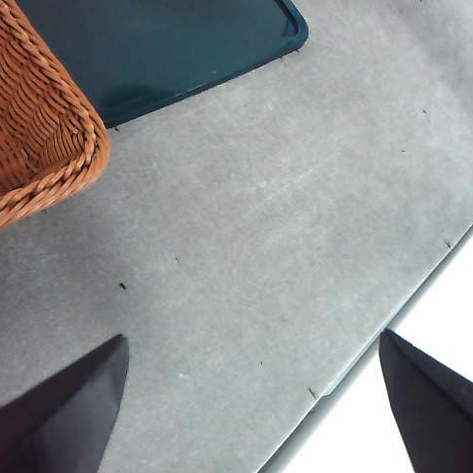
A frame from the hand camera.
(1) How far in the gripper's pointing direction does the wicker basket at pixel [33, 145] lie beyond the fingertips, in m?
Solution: around 0.191 m
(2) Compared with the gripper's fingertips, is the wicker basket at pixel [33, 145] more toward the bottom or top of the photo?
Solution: top
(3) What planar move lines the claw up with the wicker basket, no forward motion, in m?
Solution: 0.147 m to the left and 0.024 m up
